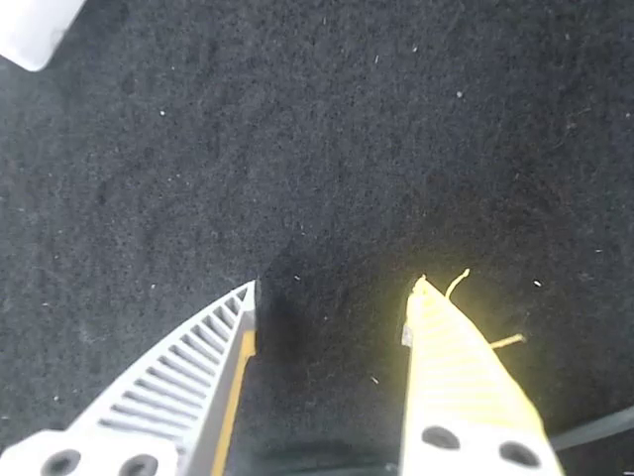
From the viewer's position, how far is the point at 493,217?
4.89 inches

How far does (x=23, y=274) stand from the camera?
131 mm

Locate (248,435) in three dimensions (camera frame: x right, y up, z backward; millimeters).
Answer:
(-16, -57, -126)

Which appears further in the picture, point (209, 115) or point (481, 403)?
point (209, 115)

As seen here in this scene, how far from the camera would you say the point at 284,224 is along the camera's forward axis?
12.7 cm

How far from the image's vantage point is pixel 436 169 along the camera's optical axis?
0.125 metres

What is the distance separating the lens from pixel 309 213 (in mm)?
127

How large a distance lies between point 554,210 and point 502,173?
17 mm

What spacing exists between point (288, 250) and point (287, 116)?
0.124 feet

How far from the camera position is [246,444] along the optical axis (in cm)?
12.6

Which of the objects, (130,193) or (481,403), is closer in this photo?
(481,403)

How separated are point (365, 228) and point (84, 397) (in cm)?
9.3

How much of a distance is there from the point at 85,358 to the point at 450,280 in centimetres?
10.5

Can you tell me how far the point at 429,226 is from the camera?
0.410ft

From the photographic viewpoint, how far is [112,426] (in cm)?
7.8

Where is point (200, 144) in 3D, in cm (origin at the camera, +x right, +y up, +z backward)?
(-3.0, 2.5, -12.8)

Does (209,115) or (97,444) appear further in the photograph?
(209,115)

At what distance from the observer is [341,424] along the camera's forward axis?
0.125 metres

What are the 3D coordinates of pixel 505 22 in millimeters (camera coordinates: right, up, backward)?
(55, 58, -125)

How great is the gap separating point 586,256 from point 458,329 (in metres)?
0.050

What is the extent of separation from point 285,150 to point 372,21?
0.142 feet
